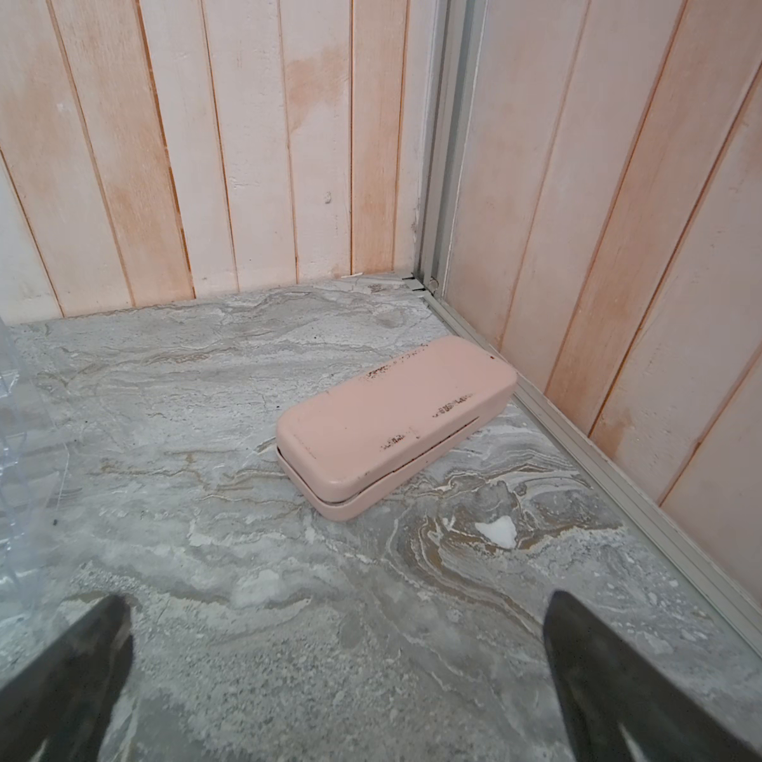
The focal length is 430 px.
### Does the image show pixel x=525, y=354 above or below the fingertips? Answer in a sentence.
In the image, pixel x=525, y=354 is above the fingertips.

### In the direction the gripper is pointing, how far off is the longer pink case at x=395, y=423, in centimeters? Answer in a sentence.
The gripper's remaining advance to be level with the longer pink case is 16.6 centimetres.

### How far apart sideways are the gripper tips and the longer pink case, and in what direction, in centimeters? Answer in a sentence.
To be in line with the longer pink case, the fingertips should slide 3.3 centimetres right.

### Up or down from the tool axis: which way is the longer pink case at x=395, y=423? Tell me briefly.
Go down.

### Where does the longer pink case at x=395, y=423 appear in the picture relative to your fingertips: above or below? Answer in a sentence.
The longer pink case at x=395, y=423 appears above the fingertips in the picture.

